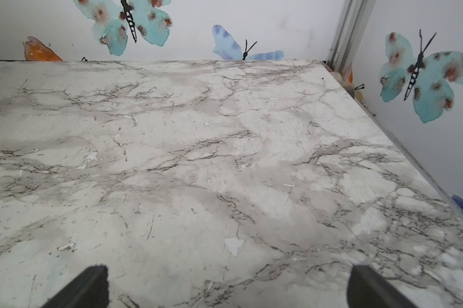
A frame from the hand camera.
<question>How far are the fingers' ends from the marble at (217,177)?
A. 0.10 m
B. 0.24 m
C. 0.15 m
D. 0.38 m</question>
<answer>C</answer>
